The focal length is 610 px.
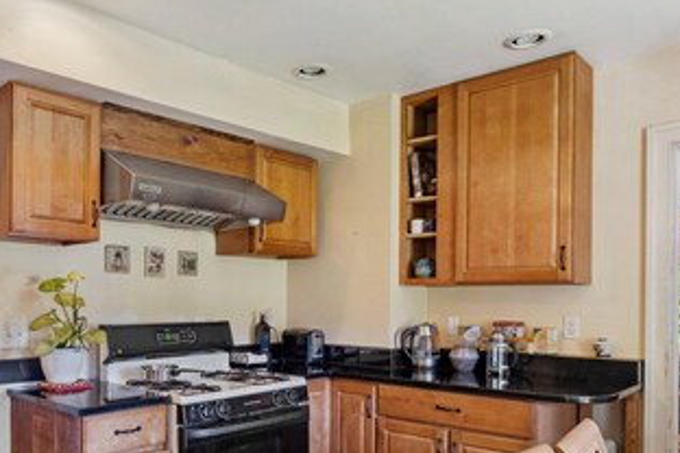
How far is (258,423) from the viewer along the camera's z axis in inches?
102

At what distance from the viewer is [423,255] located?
11.7 feet

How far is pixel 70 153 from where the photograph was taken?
8.18 feet

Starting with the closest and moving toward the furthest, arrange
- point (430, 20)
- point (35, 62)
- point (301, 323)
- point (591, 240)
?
point (35, 62)
point (430, 20)
point (591, 240)
point (301, 323)

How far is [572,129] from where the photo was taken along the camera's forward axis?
3.02m

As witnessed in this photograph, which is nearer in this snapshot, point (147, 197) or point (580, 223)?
point (147, 197)

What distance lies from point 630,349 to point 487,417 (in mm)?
810

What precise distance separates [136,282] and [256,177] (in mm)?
851

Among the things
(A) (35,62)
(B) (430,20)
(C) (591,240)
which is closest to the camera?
(A) (35,62)

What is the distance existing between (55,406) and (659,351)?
8.58ft

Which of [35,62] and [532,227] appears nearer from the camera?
[35,62]

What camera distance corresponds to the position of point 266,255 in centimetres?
355

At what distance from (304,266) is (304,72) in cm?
117

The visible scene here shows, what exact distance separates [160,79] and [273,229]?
1068mm

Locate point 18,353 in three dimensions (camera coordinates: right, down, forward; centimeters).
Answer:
(-142, 56, 251)

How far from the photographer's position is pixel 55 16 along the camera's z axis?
7.59ft

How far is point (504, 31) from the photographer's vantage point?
278 cm

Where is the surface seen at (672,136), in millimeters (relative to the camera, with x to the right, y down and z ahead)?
(1465, -380, 2985)

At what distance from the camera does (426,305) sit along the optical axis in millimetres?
3645

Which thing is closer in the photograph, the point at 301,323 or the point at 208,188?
the point at 208,188

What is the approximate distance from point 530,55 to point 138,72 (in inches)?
70.2

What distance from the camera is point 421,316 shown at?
3605 millimetres

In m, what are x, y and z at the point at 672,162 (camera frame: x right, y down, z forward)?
(1.48, -0.27, 3.01)
